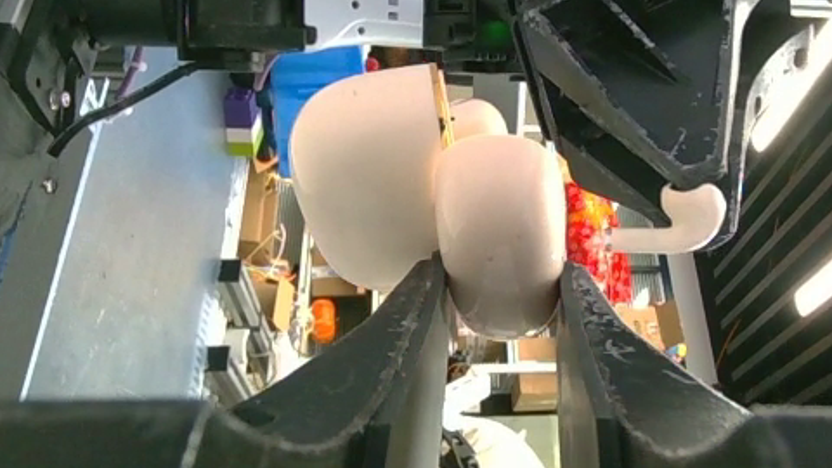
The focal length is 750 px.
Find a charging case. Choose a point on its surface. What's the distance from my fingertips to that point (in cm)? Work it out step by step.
Where the fingertips would meet: pixel (498, 275), depth ≈ 14.9 cm
Charging case: pixel (491, 222), depth ≈ 12.0 cm
Ahead = object depth - fingertip depth = 12.0 - 14.9 = -2.9 cm
Right of the fingertips ≈ -0.1 cm
Down from the fingertips ≈ -1.2 cm
Distance = √(ahead² + right² + down²) = √((-2.9)² + (-0.1)² + (-1.2)²) = 3.1 cm
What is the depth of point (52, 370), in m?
0.47
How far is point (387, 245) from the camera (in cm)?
13.7
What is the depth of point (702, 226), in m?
0.19
